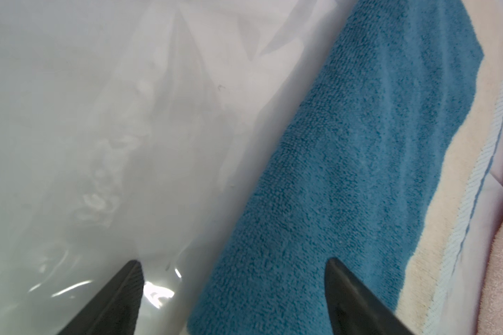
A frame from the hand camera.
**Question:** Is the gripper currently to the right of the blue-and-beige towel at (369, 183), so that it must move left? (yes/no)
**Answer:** no

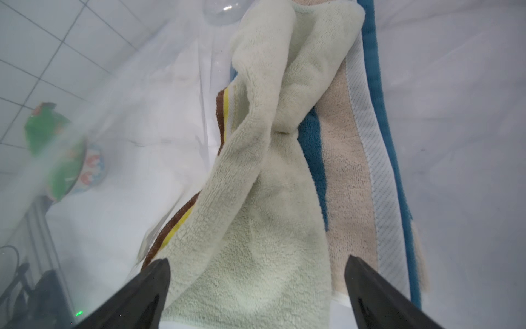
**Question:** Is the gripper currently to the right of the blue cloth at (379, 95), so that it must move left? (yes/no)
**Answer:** no

